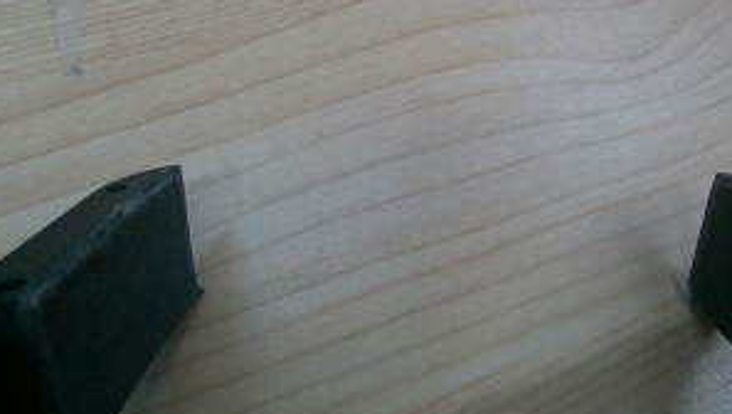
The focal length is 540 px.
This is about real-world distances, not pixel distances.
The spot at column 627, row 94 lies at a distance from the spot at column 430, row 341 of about 6.9 centimetres.
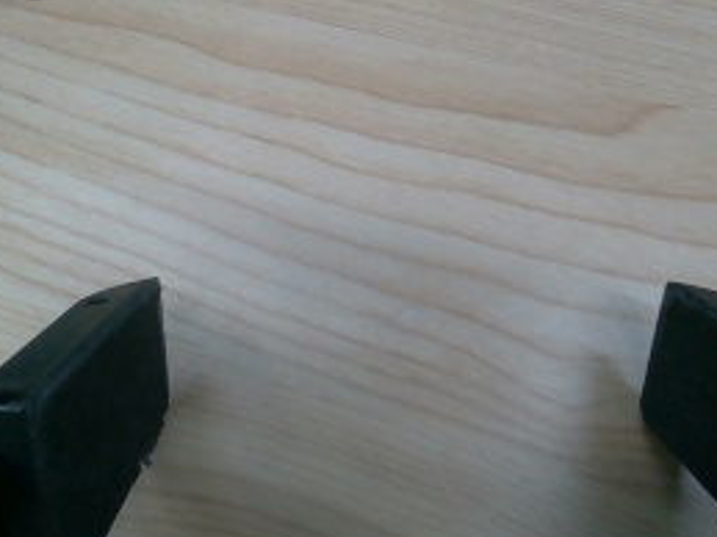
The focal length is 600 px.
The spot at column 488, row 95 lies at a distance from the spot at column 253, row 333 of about 7.6 centimetres.
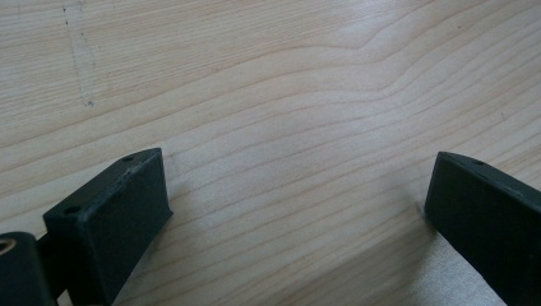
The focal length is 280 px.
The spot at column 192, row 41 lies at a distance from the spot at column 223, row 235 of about 9.3 centimetres.
